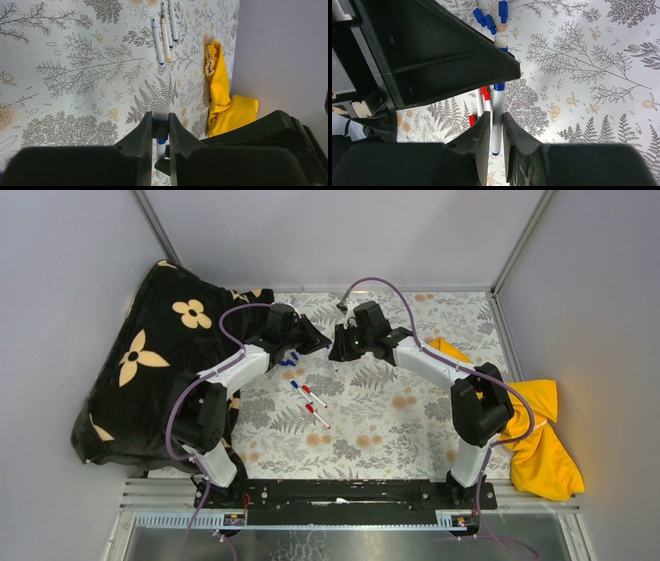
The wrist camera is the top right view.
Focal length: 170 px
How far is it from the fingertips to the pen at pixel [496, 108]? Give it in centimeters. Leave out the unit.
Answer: 1.2
